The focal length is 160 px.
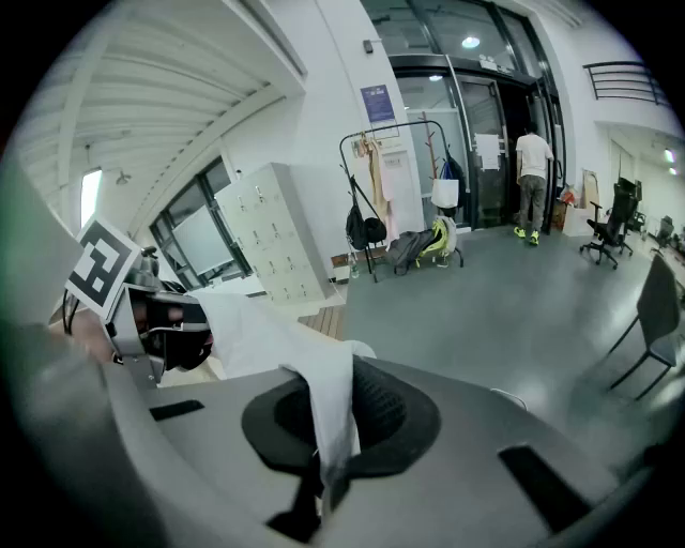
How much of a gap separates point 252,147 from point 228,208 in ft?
3.034

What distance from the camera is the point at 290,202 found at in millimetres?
1810

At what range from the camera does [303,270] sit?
2167mm

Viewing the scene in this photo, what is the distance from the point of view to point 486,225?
2.268 m

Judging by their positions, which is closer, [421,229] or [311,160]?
[311,160]

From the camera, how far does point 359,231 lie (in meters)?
1.767

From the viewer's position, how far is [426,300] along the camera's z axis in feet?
4.852

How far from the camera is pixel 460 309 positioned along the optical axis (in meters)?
1.266

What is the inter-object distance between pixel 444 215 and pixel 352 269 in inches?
50.78

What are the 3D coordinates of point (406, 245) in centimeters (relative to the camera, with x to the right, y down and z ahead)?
(64.1, -34.1, 167.8)

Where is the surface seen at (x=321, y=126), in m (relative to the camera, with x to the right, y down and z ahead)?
(-0.307, -1.828, 1.538)

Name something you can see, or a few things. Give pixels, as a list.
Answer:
- cloth [258, 325]

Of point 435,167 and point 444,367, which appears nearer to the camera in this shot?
point 444,367

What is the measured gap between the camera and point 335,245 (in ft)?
7.970

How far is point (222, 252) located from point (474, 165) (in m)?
5.040

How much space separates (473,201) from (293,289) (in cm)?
317.0

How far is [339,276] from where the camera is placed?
2623mm

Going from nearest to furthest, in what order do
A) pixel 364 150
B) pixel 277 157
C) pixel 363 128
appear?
pixel 364 150, pixel 363 128, pixel 277 157
